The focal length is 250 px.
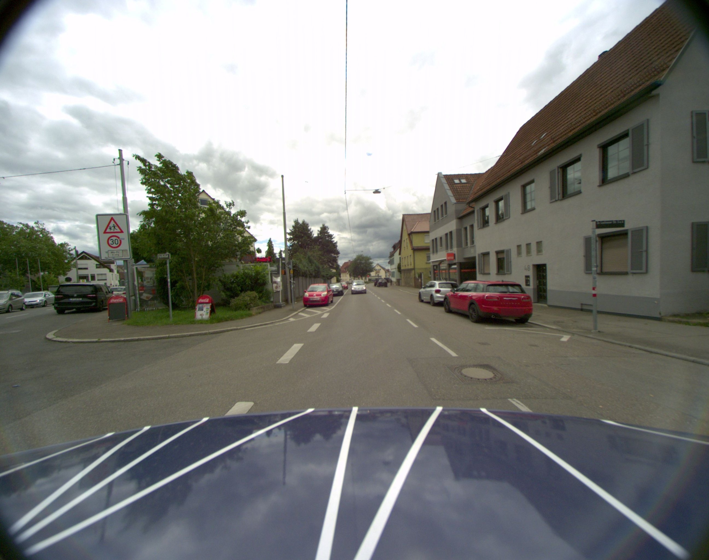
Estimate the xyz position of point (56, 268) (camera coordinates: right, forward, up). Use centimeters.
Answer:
(-6652, 5539, 322)

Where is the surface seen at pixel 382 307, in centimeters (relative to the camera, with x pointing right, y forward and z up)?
(146, 1364, -137)

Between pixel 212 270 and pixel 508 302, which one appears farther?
pixel 212 270

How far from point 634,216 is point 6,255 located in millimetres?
88134

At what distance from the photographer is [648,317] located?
24.6 ft

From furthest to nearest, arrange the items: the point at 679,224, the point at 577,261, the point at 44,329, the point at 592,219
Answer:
the point at 44,329, the point at 577,261, the point at 592,219, the point at 679,224

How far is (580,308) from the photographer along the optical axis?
9.77 meters

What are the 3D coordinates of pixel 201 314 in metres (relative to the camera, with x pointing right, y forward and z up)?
(-6.19, 9.98, -1.27)

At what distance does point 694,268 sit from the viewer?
7.15m

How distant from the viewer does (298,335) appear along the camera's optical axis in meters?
8.00

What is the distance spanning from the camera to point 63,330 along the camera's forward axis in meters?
9.67

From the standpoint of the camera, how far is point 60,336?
28.6 feet

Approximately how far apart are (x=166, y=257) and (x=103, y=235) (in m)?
2.52

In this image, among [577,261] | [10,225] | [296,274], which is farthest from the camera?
[10,225]

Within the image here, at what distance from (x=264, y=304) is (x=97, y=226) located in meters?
7.92

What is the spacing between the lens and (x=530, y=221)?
40.3 ft

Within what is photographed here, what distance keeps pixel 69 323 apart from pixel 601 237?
23196mm

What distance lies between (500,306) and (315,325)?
6428 millimetres

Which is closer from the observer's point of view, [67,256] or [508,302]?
[508,302]

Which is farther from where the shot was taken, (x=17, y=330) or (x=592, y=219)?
(x=17, y=330)

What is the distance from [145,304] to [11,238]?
2678 inches

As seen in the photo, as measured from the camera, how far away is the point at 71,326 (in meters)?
11.3

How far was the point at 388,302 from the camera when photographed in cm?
1624
